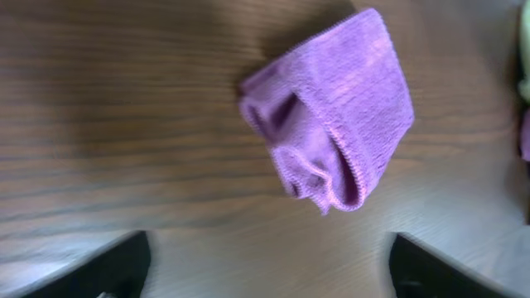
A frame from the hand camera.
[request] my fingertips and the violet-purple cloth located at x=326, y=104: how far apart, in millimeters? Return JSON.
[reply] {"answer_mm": 117}
